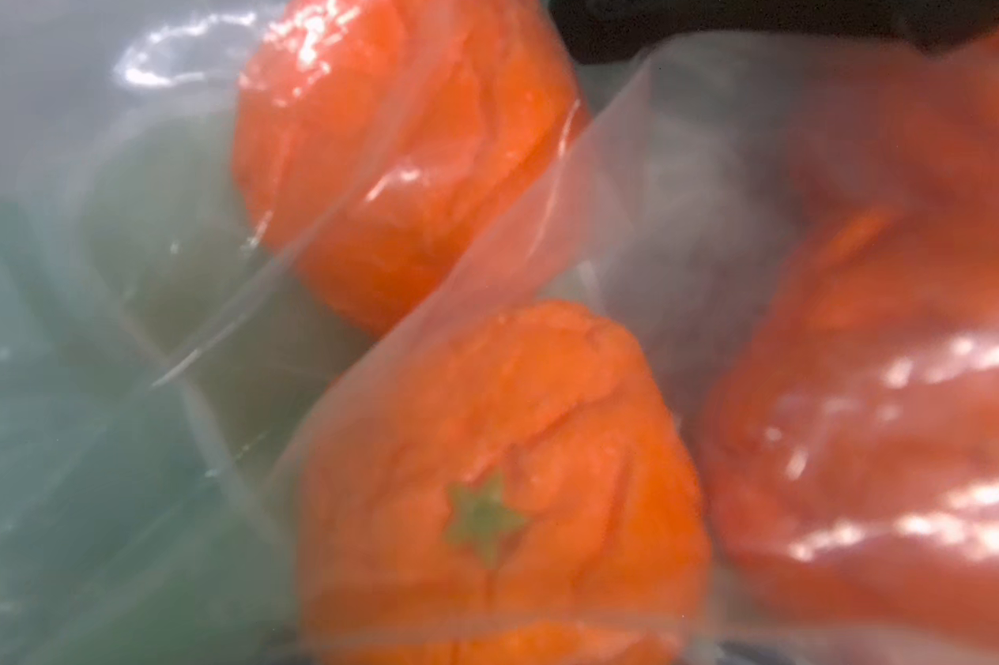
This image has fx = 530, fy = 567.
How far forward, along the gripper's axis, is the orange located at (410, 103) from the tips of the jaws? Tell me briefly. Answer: 3.1 centimetres forward.
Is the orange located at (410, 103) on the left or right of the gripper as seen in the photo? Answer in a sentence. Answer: I'm going with left.
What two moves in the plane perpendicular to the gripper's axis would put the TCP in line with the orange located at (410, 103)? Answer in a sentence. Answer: You'd move 1.7 centimetres left and 8.1 centimetres up.
